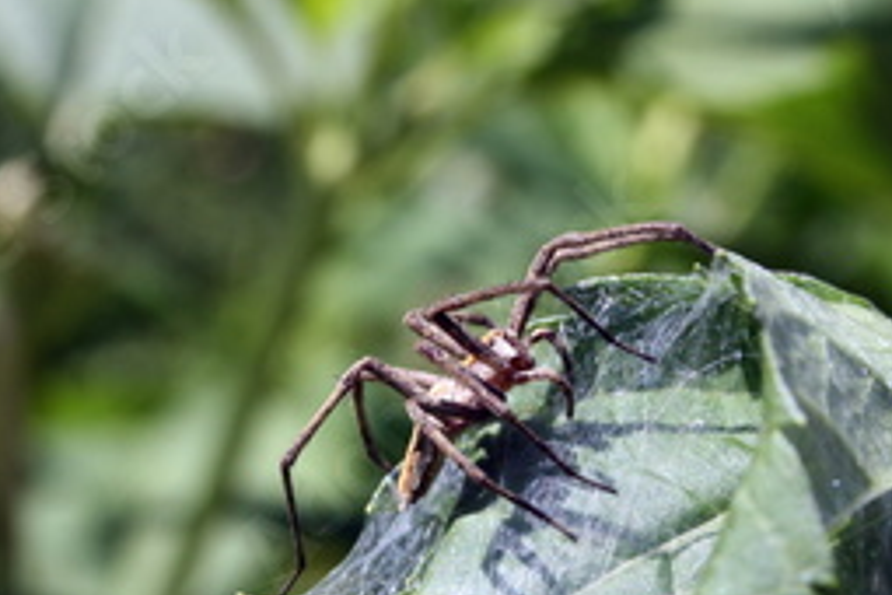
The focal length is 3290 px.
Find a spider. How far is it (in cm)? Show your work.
Pixel: (477, 376)
Edges: (281, 589), (673, 222)
Apparent size = √((673 − 281)² + (589 − 222)²) = 537 px
Real size ≈ 4.3 cm
Distance = focal length × real size ÷ apparent size = 3290 × 4.3 ÷ 537 = 26.3 cm
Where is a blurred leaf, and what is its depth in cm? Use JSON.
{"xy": [64, 33], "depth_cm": 53.2}
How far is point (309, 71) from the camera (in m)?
0.445
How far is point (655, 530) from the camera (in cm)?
24.5
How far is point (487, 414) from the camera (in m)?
0.262
